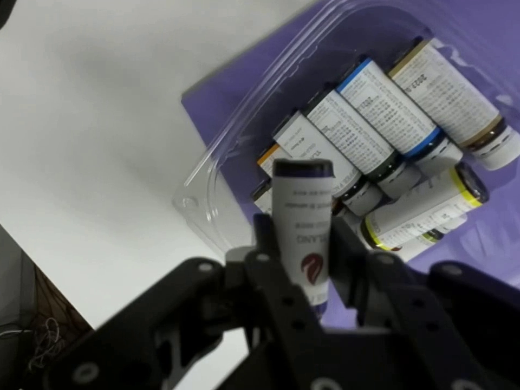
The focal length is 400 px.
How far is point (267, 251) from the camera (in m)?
0.133
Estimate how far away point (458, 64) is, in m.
0.213
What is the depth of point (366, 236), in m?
0.234
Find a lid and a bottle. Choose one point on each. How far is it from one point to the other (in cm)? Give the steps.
Lid: at (502, 150), depth ~ 20.1 cm
Bottle: at (425, 75), depth ~ 20.2 cm
Gap across the image ~ 5.4 cm
Depth gap = 20.2 - 20.1 = 0.1 cm
Distance = sqrt(gap across the image**2 + depth gap**2) = sqrt(5.4**2 + 0.1**2) = 5.4 cm
